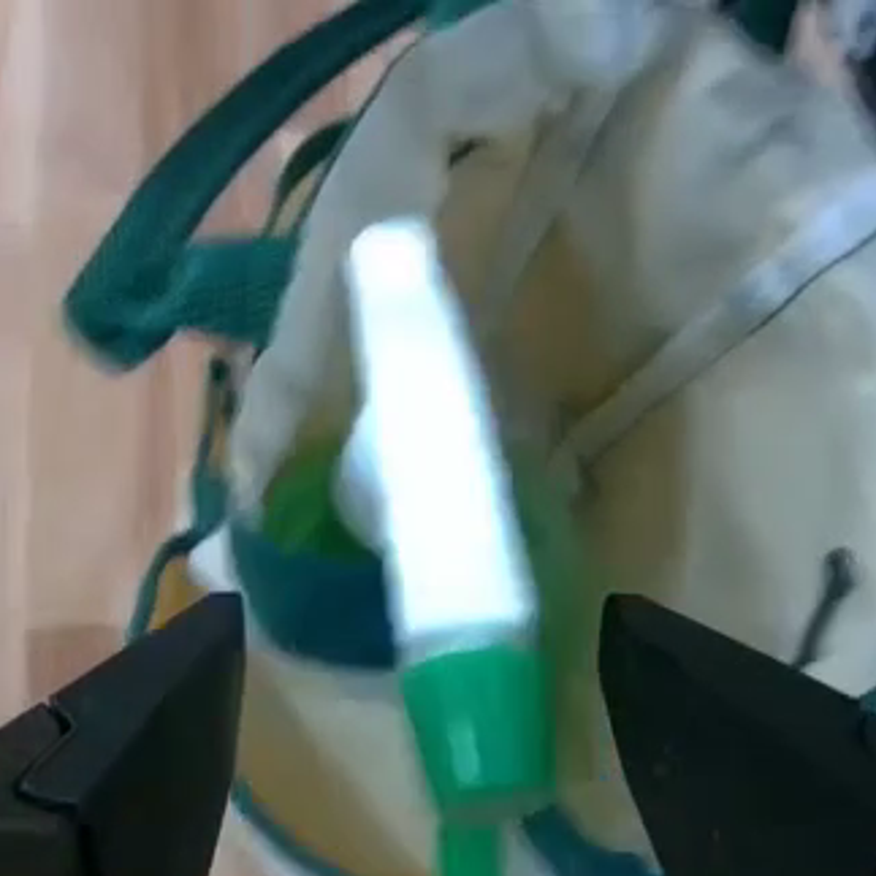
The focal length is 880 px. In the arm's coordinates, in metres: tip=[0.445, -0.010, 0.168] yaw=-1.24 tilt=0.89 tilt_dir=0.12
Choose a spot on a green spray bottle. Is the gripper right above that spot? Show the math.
Green spray bottle: at (427, 587)
Going straight down, the gripper lands at: (425, 650)
Error right in the picture ≈ -0.004 m
Error up in the picture ≈ 0.003 m
Picture right, in the arm's axes = (cos(yaw), sin(yaw)) = (cos(-1.24), sin(-1.24)) = (0.325, -0.946)
Picture up, in the arm's axes = (-sin(yaw), cos(yaw)) = (0.946, 0.325)
Move = error right × picture right + error up × picture up = -0.004 × (0.325, -0.946) + 0.003 × (0.946, 0.325) = (0.002, 0.005) m
Target = tip + move = (0.445, -0.010) + (0.002, 0.005) = (0.447, -0.005) m
Distance to move = √(0.002² + 0.005²) = 0.005 m
Lined up (within 0.02 m)? 0.005 < 0.02, so yes
